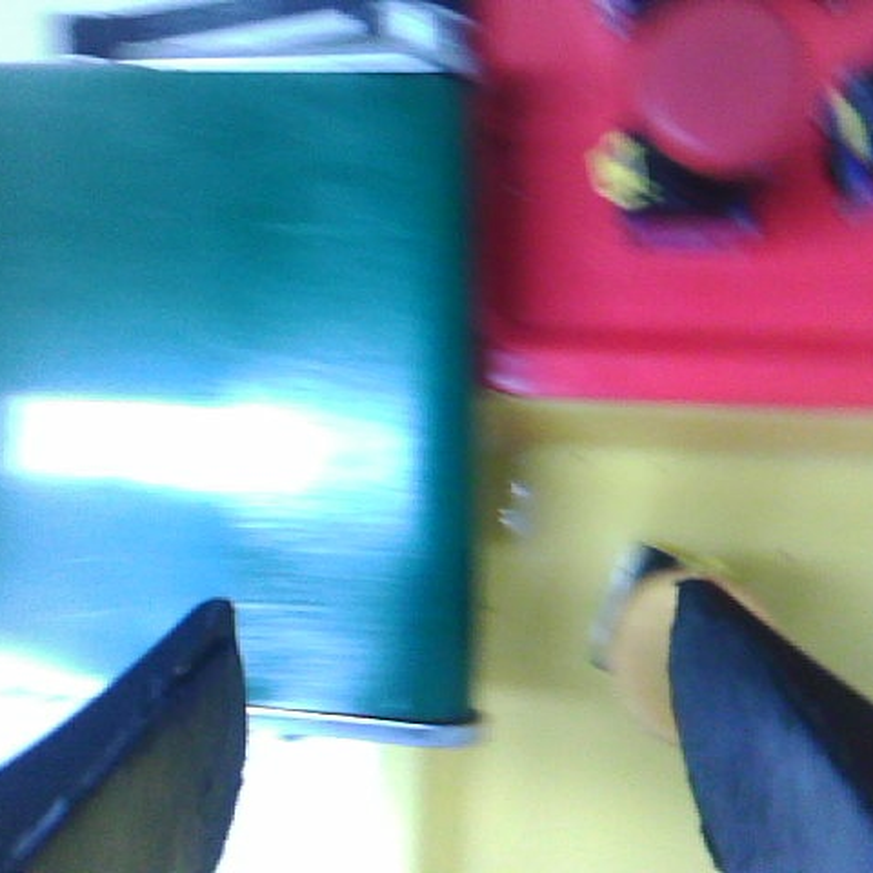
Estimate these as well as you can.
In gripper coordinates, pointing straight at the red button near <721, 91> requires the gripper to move up.
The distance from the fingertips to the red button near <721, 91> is 14.3 centimetres.
